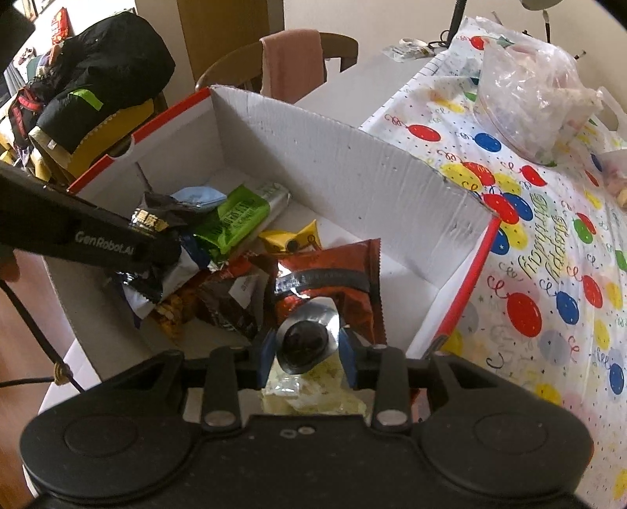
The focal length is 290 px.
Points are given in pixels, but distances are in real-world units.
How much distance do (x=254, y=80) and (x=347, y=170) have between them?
19.03 inches

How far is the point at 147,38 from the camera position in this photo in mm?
1010

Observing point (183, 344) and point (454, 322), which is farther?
point (183, 344)

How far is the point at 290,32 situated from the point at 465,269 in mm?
620

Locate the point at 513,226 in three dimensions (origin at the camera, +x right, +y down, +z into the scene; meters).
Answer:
(0.230, -0.044, 0.264)

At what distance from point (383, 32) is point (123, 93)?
1221 millimetres

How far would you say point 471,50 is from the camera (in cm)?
45.8

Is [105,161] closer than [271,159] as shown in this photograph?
Yes

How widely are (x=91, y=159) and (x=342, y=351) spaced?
64.67 inches

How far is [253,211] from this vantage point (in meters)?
0.237

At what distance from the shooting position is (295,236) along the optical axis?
22.6 cm

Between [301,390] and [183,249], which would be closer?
[301,390]

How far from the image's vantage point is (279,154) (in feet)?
0.792

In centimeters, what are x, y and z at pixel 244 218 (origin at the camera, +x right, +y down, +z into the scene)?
(-5.0, -3.8, 23.1)

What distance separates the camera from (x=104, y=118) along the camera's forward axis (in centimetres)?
105.6

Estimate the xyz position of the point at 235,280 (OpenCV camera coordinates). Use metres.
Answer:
(-0.051, 0.010, 0.203)

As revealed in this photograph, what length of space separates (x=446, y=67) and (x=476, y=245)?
540 millimetres

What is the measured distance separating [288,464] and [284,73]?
2.229 feet

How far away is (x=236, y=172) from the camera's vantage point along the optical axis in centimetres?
29.7

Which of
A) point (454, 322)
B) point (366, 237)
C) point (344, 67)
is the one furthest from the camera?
point (344, 67)

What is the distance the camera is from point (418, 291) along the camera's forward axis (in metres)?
0.230

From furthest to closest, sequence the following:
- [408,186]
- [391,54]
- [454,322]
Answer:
[391,54]
[408,186]
[454,322]

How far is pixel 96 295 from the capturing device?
0.184 m
